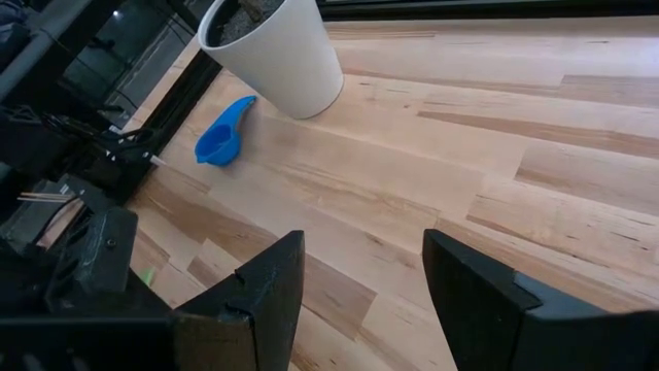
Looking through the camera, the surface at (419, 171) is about 0.323 meters away.
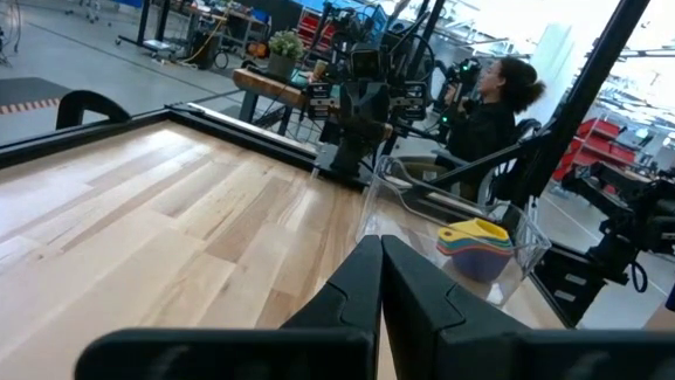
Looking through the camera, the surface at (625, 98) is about 4.696 meters away.
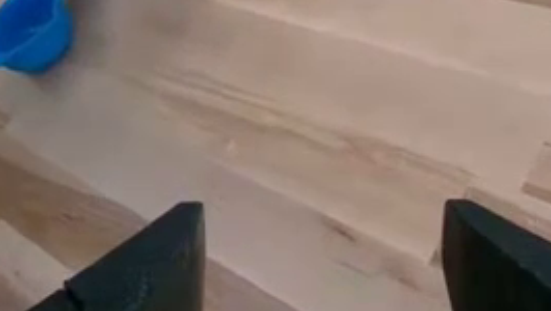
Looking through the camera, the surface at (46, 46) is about 0.435 meters away.
